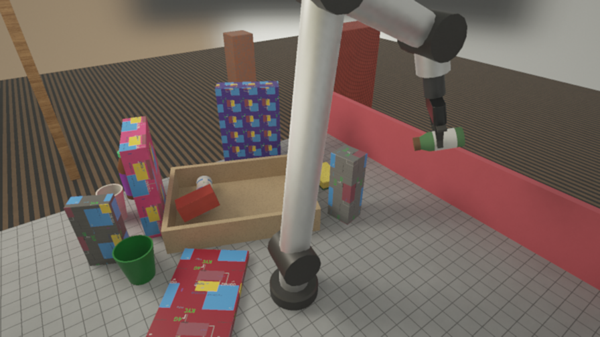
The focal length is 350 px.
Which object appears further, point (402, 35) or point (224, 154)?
point (224, 154)

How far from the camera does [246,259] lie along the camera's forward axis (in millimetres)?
846

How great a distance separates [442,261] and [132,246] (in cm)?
74.7

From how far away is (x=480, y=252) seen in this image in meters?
0.893

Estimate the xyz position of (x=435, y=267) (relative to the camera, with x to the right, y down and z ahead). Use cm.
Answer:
(32.9, 23.9, 85.2)

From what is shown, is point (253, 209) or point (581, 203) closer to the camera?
point (581, 203)

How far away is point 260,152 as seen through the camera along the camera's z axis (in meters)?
1.220

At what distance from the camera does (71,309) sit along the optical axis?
75.2cm

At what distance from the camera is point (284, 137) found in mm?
2901

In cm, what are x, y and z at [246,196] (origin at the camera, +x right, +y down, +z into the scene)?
(-16.4, 8.8, 108.5)

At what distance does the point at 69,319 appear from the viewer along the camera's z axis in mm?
731

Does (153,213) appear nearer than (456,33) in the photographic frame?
No

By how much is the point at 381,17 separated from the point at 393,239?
1.945 ft

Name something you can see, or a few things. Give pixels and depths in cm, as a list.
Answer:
- box (96, 226): 79.4 cm
- cup (133, 251): 82.6 cm

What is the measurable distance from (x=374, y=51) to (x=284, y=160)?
1894 millimetres

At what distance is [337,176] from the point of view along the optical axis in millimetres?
931

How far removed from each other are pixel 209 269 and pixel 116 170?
1.988m

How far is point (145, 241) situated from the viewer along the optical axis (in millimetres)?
821
